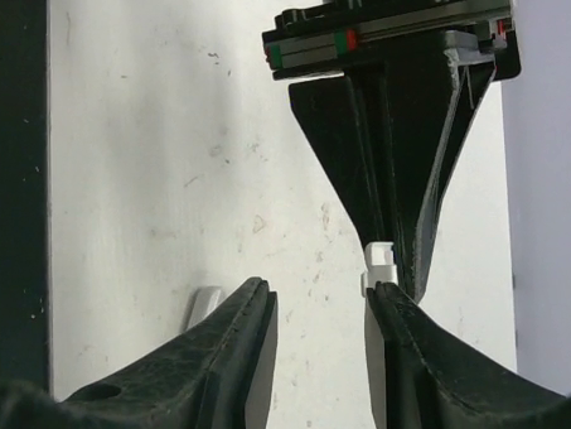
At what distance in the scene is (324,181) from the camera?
1.456 feet

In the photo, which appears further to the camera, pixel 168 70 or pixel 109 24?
pixel 168 70

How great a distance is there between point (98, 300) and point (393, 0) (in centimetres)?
20.6

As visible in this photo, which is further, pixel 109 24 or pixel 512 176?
pixel 512 176

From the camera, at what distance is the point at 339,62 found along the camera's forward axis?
0.557ft

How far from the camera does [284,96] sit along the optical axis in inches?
16.18

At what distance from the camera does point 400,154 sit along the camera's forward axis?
16.8 cm

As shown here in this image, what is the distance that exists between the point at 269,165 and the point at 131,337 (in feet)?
0.51

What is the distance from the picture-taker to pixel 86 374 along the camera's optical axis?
27.6cm

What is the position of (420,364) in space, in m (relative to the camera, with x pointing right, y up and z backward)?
(0.021, -0.023, -0.083)

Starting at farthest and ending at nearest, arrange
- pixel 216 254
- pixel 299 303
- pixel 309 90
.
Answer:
pixel 299 303, pixel 216 254, pixel 309 90

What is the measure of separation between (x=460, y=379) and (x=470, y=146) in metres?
0.69

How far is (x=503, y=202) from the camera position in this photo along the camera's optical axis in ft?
2.63

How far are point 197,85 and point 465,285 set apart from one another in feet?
1.49

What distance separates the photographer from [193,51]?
345mm

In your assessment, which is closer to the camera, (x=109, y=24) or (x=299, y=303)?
(x=109, y=24)

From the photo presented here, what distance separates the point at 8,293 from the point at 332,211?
0.26m

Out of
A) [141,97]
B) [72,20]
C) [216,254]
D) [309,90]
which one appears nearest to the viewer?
[309,90]

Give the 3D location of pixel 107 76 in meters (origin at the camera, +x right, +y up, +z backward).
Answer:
(-0.093, 0.073, -0.298)

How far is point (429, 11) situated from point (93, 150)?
0.632ft

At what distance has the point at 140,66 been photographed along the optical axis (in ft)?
1.03

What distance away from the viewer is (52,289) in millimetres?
266

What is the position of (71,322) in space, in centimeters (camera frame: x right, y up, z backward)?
(-10.3, -5.2, -27.2)
